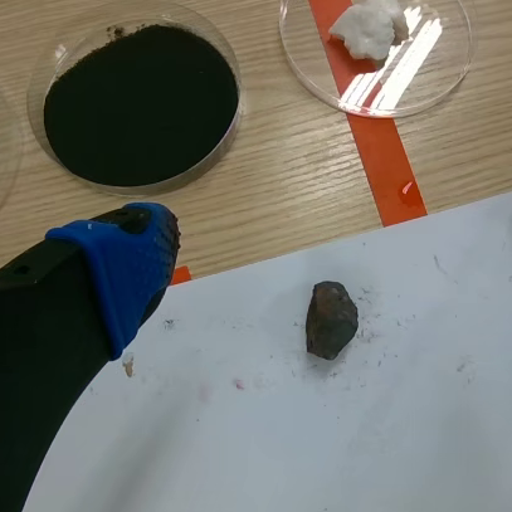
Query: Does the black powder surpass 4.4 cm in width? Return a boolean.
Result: True
